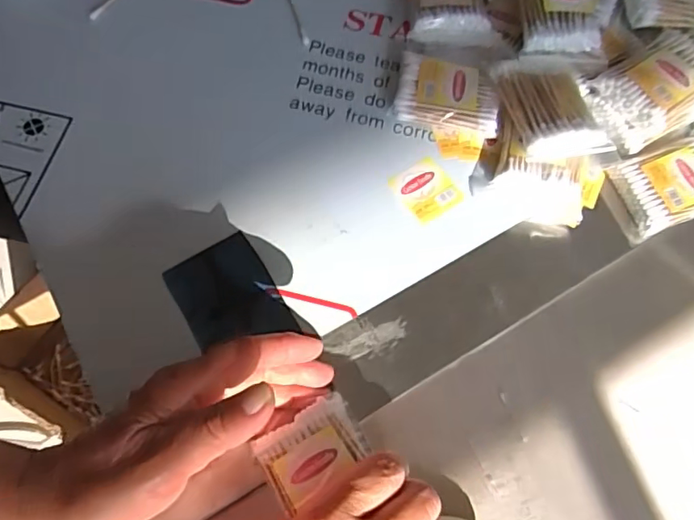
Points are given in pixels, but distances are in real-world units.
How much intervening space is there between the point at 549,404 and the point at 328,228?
21.65 inches

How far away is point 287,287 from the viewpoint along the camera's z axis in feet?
1.141

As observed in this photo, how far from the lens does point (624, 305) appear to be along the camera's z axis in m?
0.804

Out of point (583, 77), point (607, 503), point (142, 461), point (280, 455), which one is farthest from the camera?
point (607, 503)

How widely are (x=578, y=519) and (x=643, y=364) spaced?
247 millimetres

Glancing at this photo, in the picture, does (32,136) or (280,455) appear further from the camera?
(32,136)

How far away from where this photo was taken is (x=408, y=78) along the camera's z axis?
0.393m

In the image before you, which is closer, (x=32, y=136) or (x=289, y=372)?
(x=289, y=372)

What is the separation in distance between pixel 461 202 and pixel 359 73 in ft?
0.428

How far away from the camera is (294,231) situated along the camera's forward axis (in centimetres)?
36.3

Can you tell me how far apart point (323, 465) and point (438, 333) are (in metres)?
0.109

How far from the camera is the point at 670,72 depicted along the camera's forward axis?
14.89 inches

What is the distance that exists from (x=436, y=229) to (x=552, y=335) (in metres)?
0.482

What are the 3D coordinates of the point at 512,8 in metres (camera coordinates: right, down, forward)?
(0.126, -0.192, 0.409)

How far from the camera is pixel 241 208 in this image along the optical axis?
36.7 cm

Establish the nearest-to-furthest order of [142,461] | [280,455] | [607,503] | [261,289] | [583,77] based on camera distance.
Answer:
1. [142,461]
2. [280,455]
3. [261,289]
4. [583,77]
5. [607,503]

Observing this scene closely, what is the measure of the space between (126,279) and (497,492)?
59.1cm

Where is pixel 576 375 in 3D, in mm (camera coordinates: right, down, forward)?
(333, 168, 774)

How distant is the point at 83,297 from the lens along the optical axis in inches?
14.79

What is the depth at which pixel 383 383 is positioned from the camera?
32.9cm

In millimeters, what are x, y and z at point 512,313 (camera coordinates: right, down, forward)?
(107, 35, 348)

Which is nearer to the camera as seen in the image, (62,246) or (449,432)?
(62,246)

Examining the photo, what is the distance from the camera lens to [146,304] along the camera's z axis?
386 mm
